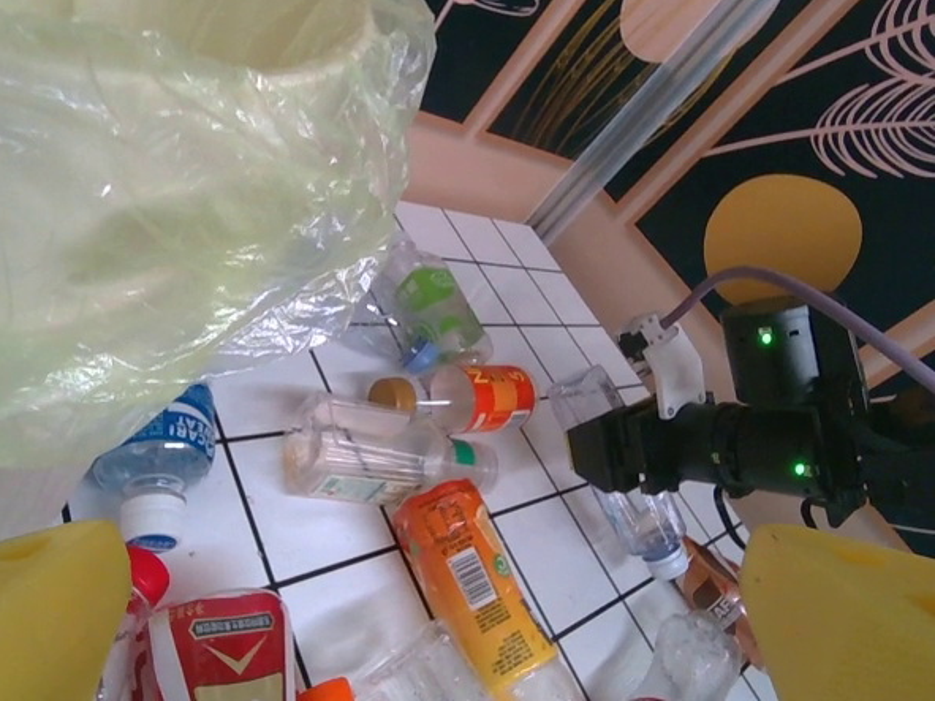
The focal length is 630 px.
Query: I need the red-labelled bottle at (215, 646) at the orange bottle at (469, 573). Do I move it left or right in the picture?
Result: right
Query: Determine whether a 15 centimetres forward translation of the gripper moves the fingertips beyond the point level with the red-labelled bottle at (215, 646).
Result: Yes
